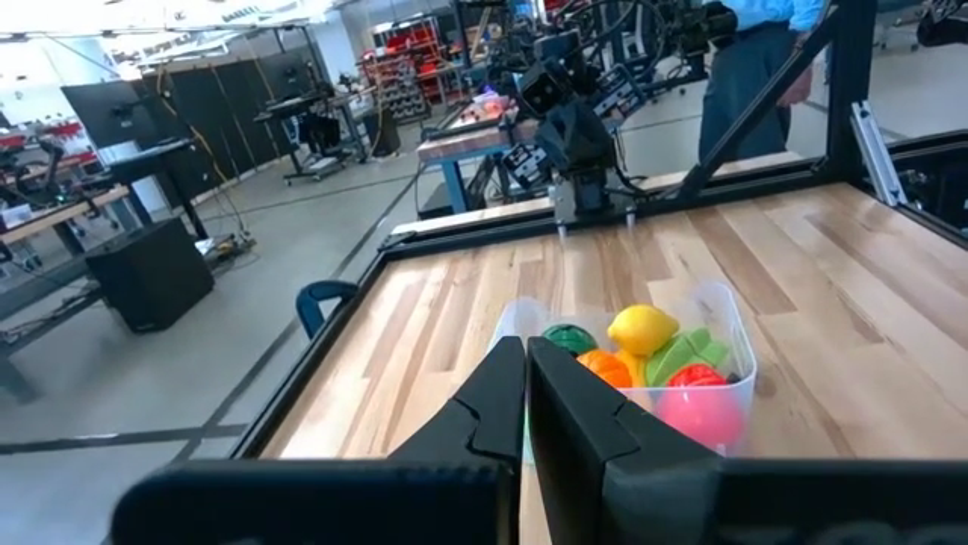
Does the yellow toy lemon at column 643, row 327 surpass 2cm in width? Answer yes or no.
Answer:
yes
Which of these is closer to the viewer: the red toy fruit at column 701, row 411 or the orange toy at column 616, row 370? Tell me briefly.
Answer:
It looks like the red toy fruit is nearer.
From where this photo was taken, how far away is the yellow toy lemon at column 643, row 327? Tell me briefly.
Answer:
Maybe 41.0cm.
